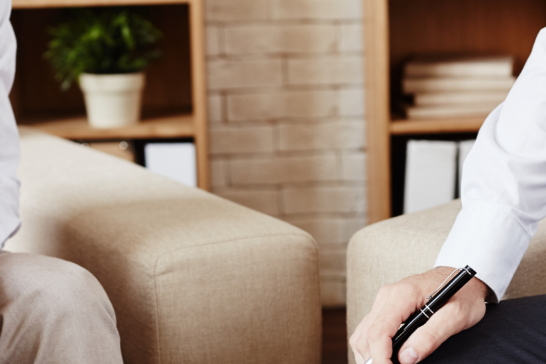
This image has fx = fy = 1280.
- the white flower pot vs the shirt cuff at [486, 244], which is further away
1: the white flower pot
2: the shirt cuff
- 1: the white flower pot
- Judging by the image, how wide do you think the white flower pot is?
1: 0.07 m
2: 0.10 m
- 2: 0.10 m
